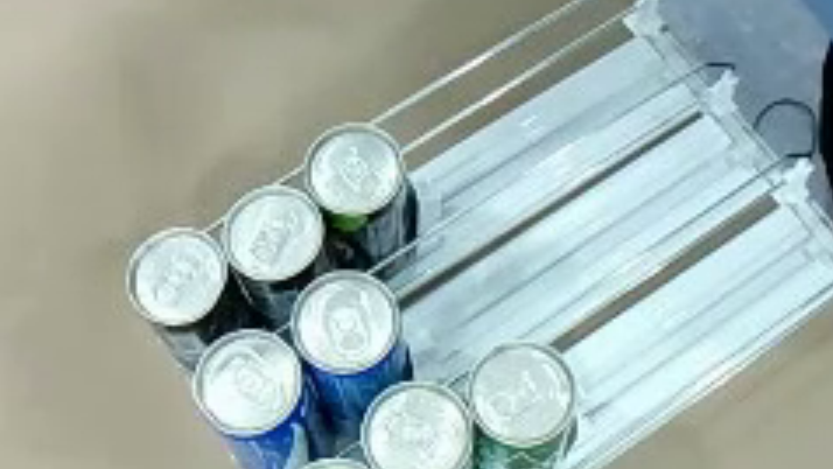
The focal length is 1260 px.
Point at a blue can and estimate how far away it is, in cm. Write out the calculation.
Location: (351, 320)
Opposite edges: (309, 368), (404, 345)
Size in pixels = √((404 − 309)² + (368 − 345)²) = 98 px
Physical size ≈ 4.6 cm
Depth = focal length × physical size / size in pixels = 1260 × 4.6 / 98 = 59.1 cm
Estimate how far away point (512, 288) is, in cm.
74.5
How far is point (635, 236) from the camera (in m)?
0.762
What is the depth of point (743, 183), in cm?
77.8
